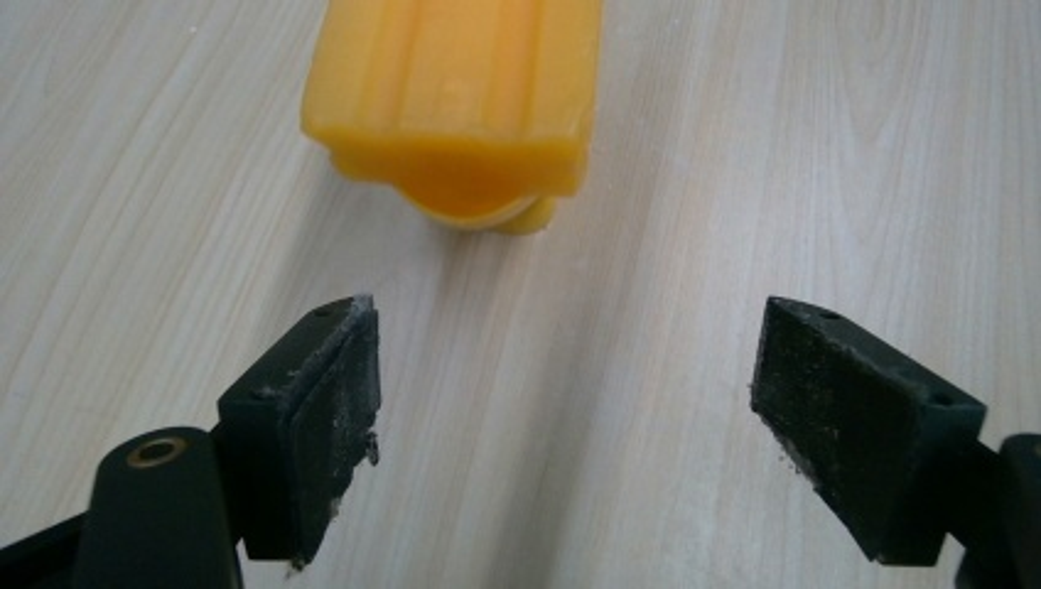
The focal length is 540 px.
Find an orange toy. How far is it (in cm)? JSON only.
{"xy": [455, 94], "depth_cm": 12.3}
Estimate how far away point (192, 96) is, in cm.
23.6
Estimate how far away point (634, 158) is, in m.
0.216
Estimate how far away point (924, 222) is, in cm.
20.0
